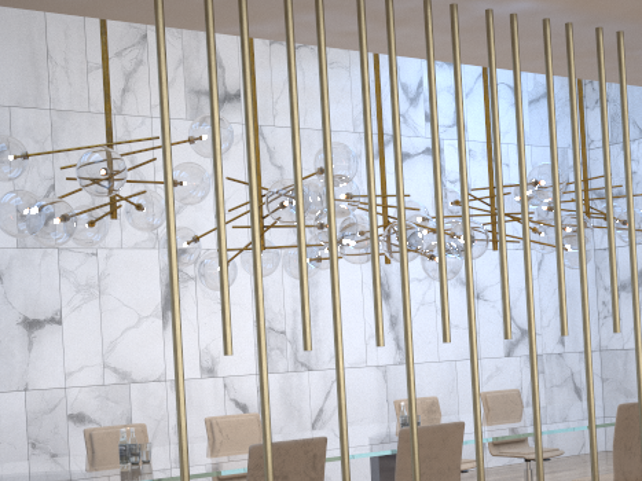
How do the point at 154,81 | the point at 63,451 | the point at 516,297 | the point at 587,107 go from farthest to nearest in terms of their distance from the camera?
the point at 587,107, the point at 516,297, the point at 154,81, the point at 63,451

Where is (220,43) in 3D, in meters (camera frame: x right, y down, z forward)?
(-0.98, -1.94, 12.27)

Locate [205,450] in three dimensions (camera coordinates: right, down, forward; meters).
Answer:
(-0.77, 1.41, 8.13)

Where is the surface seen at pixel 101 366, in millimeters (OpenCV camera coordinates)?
(-2003, 1151, 11161)

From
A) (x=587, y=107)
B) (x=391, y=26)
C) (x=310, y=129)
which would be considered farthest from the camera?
(x=587, y=107)

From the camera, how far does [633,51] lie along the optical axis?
452cm

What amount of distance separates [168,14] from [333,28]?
56 cm

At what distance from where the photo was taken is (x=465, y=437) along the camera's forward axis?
7.86 metres

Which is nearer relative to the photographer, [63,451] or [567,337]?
[63,451]

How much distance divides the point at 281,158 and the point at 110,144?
5.05 metres

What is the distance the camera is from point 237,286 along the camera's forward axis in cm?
1207

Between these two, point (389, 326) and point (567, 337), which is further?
point (567, 337)

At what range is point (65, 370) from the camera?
11.0m

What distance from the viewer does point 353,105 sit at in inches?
517

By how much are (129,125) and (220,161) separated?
28.5 ft

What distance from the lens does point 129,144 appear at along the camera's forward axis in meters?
11.6

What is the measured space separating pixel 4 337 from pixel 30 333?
9.4 inches

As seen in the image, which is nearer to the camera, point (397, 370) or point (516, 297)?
point (397, 370)

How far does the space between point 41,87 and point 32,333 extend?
7.23 feet

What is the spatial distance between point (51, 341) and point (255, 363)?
212 centimetres

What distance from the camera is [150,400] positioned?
37.4ft

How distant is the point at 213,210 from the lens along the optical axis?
39.4 ft

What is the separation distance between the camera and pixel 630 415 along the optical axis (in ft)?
26.2
